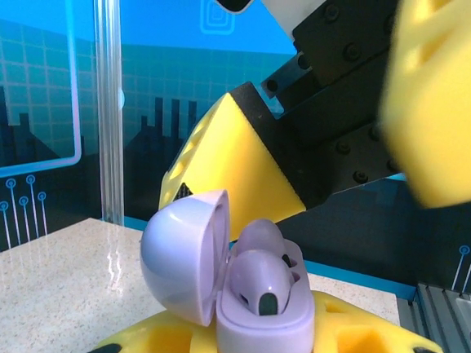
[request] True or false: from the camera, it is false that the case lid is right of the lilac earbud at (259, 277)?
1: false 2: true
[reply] 2: true
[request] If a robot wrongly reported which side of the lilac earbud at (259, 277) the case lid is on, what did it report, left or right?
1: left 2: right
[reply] 2: right
